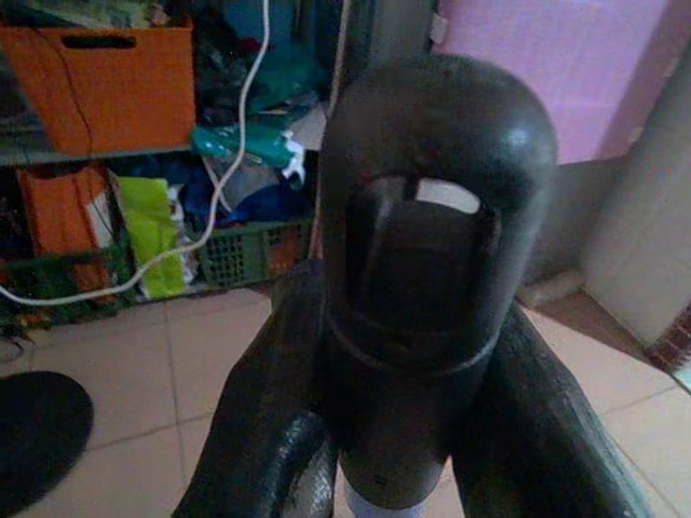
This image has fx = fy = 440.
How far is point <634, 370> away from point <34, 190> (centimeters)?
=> 133.0
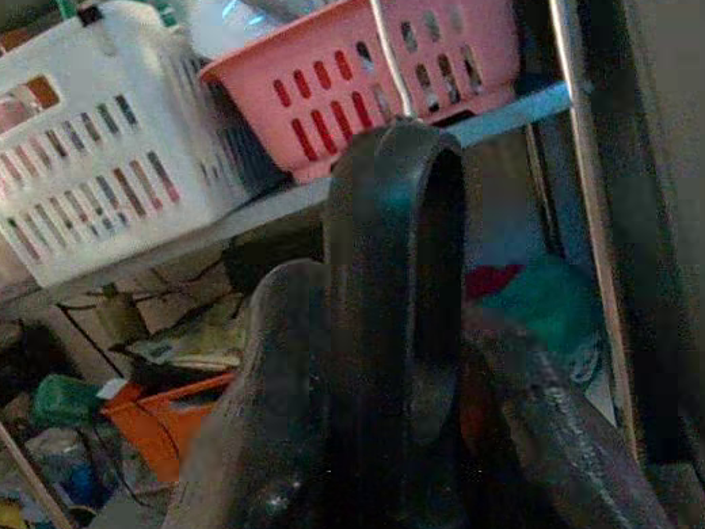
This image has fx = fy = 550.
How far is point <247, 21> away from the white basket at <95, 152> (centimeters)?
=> 17.4
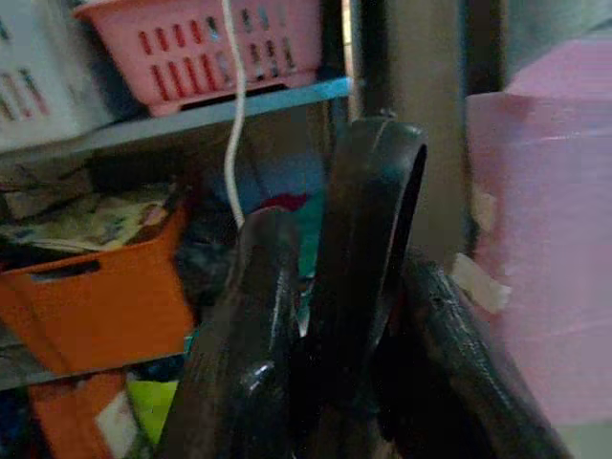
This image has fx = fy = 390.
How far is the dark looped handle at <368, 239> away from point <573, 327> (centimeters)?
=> 36.3
